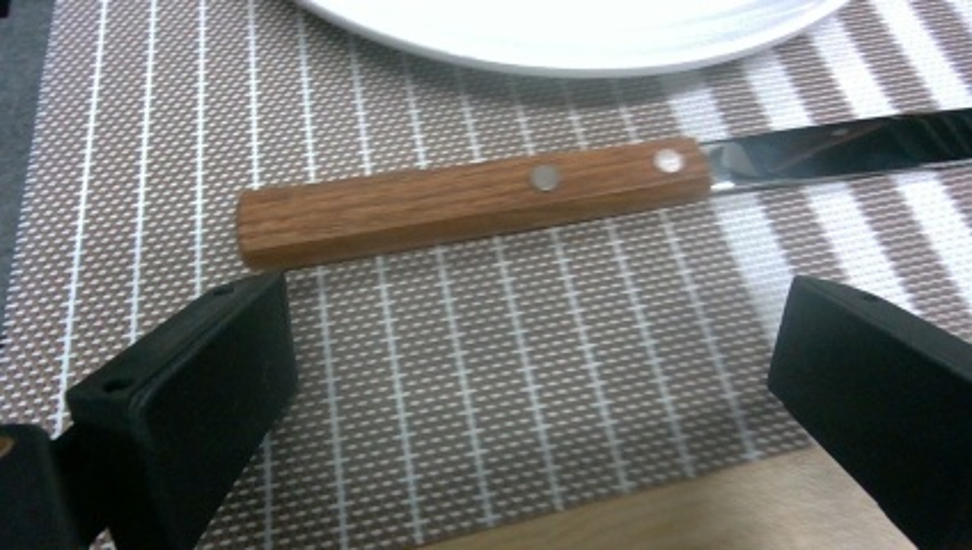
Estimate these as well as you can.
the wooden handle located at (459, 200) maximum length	9.7 cm
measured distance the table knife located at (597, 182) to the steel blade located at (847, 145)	6.6 cm
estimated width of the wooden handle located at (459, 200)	1.5 cm
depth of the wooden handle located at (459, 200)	10.1 cm
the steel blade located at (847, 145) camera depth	11.8 cm
